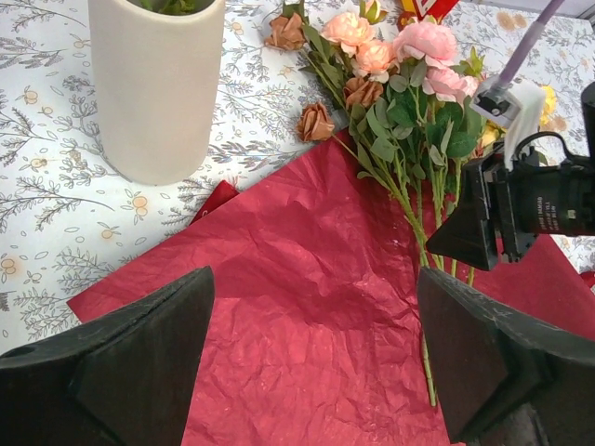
farther target (the vase at (156,94), pixel (218,111)): Pixel (218,111).
farther target (pixel (279,168), pixel (39,137)): Pixel (279,168).
farther target (pixel (474,308), pixel (42,32)): Pixel (42,32).
camera range to pixel (77,157): 39.1 cm.
pixel (91,133) distance to camera: 40.1 cm.
Distance (the vase at (156,94), pixel (42,32)): 24.0 cm.
